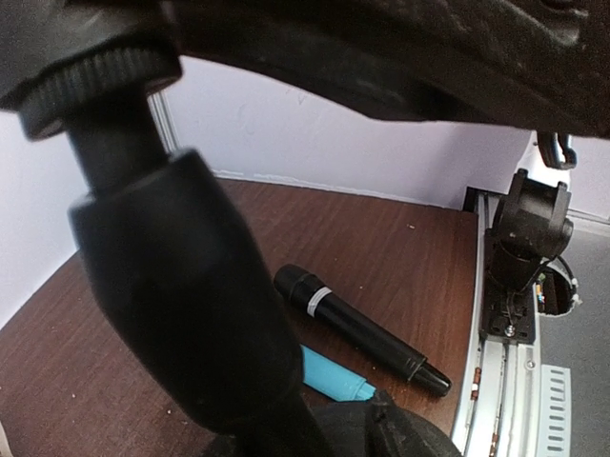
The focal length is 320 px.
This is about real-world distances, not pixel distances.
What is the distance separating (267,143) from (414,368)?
546 millimetres

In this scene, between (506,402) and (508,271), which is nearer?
(506,402)

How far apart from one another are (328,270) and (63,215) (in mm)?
553

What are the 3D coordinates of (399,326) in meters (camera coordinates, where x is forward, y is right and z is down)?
(0.350, 0.099, 0.101)

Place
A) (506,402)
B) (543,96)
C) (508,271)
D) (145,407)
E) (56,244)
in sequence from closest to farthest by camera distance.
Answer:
(543,96) → (506,402) → (145,407) → (508,271) → (56,244)

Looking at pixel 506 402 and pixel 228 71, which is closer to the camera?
pixel 506 402

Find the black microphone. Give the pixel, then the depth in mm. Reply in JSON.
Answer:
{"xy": [357, 328], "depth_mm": 322}

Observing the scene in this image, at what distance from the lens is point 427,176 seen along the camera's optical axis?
566mm

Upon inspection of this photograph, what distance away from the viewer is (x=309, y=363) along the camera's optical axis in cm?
29.5

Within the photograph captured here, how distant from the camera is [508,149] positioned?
467mm

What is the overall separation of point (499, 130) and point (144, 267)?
1.860ft

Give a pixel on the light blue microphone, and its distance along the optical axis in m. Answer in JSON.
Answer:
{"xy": [334, 376], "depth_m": 0.282}

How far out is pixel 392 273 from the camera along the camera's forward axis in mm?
415

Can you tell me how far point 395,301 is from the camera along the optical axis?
0.379 metres

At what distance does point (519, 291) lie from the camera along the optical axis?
338 millimetres

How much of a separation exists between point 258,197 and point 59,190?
424 millimetres

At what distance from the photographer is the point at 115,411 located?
28.5 cm

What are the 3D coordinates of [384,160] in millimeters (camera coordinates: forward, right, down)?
(582, 134, -146)

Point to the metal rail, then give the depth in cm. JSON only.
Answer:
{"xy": [496, 381], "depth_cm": 27.5}

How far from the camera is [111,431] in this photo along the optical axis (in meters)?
0.265
